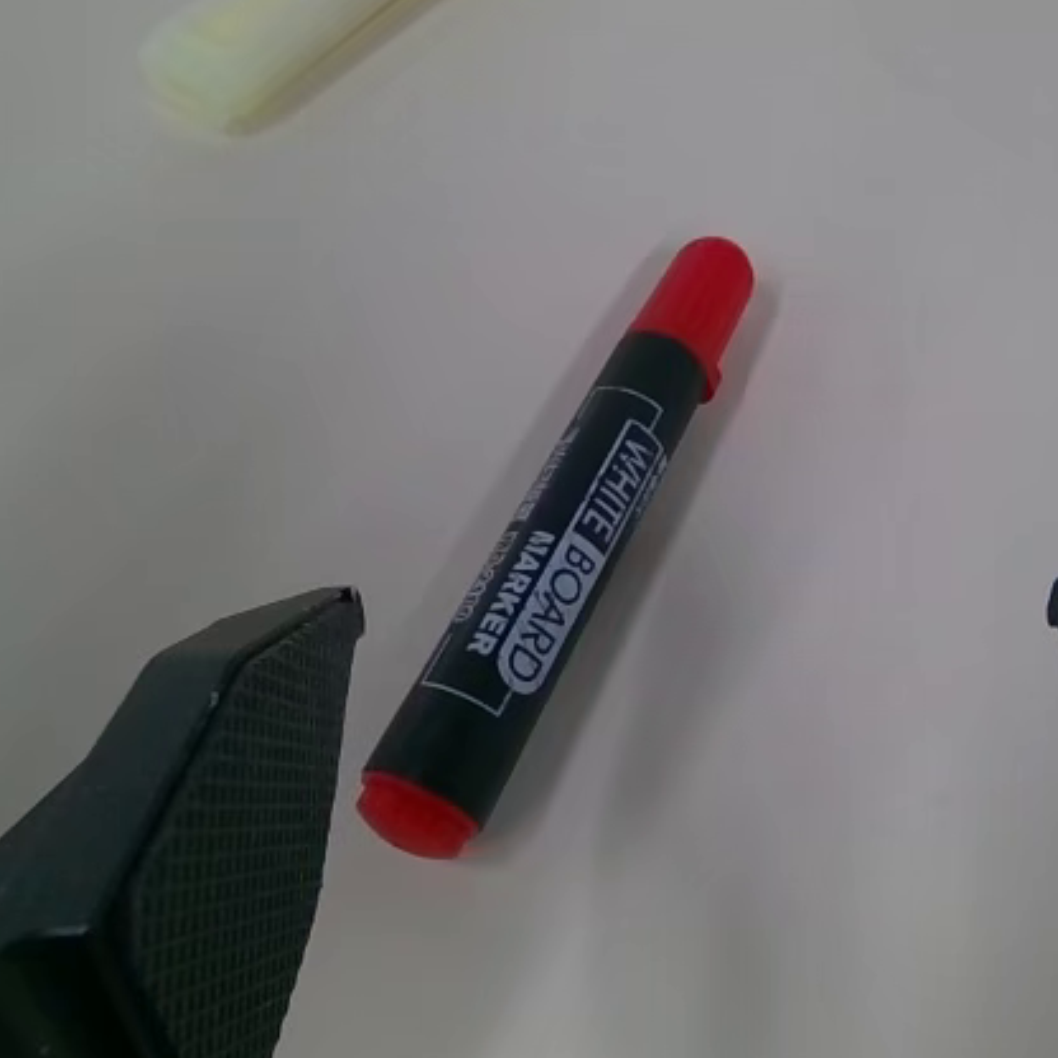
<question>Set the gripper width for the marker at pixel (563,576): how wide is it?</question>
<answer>1.8 cm</answer>
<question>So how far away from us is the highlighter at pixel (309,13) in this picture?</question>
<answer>23.6 cm</answer>
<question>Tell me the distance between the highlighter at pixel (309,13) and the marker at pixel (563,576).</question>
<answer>16.7 cm</answer>
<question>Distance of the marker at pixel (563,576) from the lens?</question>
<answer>15.7 cm</answer>
